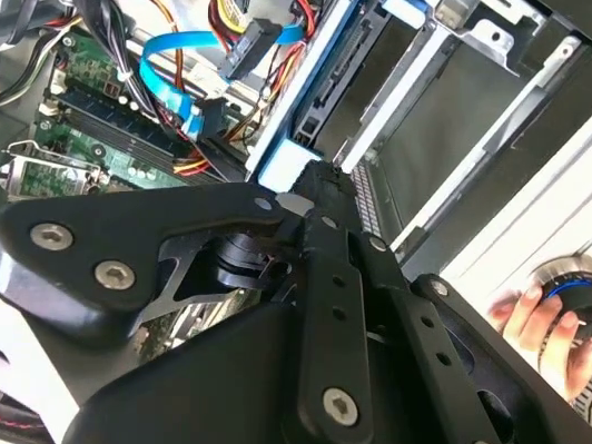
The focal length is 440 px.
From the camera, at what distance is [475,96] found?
0.248 meters

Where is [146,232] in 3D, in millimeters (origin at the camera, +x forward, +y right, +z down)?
(83, -28, 2)

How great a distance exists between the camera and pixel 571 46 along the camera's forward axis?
0.530ft

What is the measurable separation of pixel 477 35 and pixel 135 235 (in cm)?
15.3

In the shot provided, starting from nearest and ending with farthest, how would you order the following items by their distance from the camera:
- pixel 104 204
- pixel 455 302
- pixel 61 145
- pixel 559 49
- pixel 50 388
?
pixel 50 388, pixel 104 204, pixel 455 302, pixel 559 49, pixel 61 145

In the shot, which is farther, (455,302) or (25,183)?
(25,183)

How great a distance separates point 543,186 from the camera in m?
0.382

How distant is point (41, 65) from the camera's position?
1.035ft

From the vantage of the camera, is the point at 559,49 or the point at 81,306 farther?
the point at 559,49

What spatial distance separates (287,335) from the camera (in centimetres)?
8.0

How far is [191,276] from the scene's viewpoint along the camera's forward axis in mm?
108

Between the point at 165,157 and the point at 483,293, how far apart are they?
13.15 inches

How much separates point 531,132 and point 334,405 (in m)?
0.154

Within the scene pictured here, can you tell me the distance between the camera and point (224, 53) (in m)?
0.326

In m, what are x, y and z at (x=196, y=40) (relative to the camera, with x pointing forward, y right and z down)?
(0.221, -0.050, -0.092)

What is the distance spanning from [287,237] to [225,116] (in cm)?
24.9

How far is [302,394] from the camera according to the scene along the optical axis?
0.203 ft
